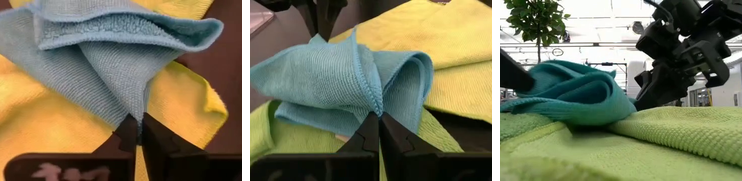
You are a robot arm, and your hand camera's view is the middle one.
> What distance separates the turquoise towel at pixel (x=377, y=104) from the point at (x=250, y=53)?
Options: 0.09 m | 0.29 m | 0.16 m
0.29 m
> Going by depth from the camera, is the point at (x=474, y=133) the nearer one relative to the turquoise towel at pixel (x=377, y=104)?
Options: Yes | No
No
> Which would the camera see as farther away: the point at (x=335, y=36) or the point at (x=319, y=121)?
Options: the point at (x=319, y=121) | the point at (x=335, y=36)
the point at (x=335, y=36)
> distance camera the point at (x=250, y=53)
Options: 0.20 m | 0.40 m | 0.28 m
0.28 m
